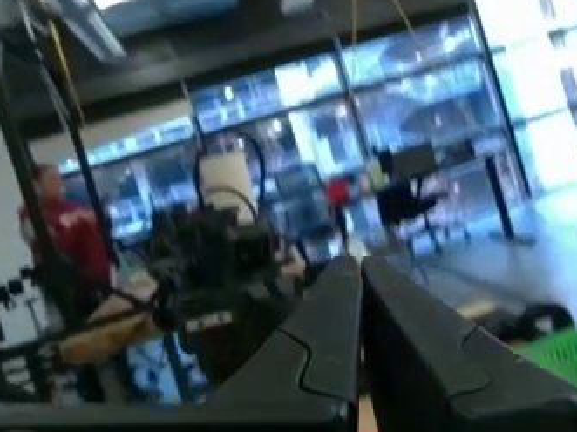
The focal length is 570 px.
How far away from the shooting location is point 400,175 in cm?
434.5

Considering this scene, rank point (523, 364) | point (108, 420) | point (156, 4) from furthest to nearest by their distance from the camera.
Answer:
point (156, 4), point (523, 364), point (108, 420)

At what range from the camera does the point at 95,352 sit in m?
1.694

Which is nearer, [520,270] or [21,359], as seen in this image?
[21,359]

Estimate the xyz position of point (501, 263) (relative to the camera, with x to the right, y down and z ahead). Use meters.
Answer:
(1.501, 0.336, 3.944)

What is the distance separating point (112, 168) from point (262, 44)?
1.588 metres

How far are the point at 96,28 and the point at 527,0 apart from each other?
11.634 ft

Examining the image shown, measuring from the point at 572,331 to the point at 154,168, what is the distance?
14.231 feet

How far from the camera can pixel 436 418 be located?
6.5cm

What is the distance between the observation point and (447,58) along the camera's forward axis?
4747 mm

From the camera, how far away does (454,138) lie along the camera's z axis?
15.724 feet

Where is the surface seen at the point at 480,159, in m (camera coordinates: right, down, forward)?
(1.659, -0.491, 4.806)

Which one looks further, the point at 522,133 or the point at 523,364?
the point at 522,133

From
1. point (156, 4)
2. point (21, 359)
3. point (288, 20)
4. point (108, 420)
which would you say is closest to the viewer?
point (108, 420)

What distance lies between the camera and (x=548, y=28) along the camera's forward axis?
4.752 m

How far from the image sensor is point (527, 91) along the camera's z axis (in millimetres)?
4788

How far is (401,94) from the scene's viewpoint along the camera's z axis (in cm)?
475.5

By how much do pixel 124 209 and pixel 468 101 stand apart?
3.022 m

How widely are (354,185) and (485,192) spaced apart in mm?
1210

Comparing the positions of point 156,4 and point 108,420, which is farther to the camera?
point 156,4

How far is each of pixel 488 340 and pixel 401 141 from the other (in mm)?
4849

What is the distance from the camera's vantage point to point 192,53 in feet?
15.244

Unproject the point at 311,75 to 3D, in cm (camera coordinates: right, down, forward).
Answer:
(19.5, -118.2, 471.9)
